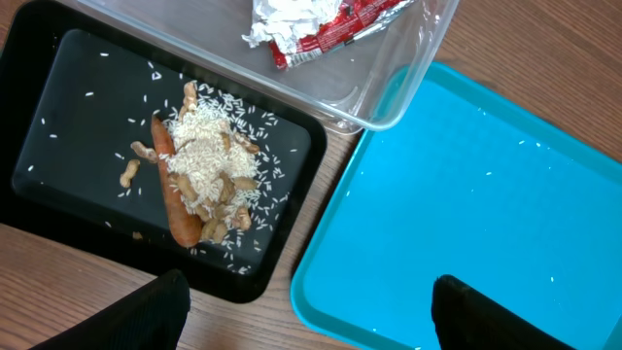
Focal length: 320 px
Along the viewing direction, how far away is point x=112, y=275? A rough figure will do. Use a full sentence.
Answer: The camera is separated from point x=112, y=275 by 32 centimeters.
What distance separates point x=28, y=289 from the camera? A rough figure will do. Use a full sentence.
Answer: The camera sees point x=28, y=289 at a depth of 31 centimeters.
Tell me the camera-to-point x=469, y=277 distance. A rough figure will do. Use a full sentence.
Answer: In camera coordinates, point x=469, y=277 has a depth of 36 centimeters.
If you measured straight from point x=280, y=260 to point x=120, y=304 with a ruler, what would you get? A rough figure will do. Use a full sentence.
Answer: The direct distance between point x=280, y=260 and point x=120, y=304 works out to 27 centimeters.
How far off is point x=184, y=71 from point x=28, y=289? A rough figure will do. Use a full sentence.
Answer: The straight-line distance between point x=28, y=289 and point x=184, y=71 is 26 centimeters.
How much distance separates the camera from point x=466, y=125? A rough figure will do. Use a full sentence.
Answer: Relative to the camera, point x=466, y=125 sits at a depth of 34 centimeters.
